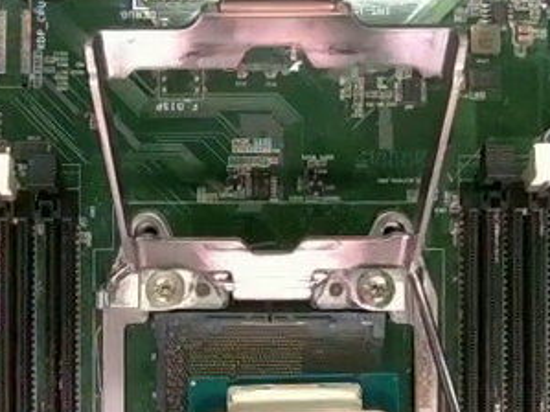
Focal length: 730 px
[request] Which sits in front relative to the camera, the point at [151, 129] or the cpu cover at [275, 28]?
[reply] Closer: the cpu cover at [275, 28]
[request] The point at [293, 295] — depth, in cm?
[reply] 16 centimetres from the camera.
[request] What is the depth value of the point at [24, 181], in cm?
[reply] 16 centimetres from the camera.
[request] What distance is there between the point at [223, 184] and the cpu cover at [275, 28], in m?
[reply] approx 0.06 metres
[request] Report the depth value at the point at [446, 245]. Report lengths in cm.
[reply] About 17 centimetres from the camera.
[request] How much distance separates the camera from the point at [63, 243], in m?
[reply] I'd estimate 0.16 metres.
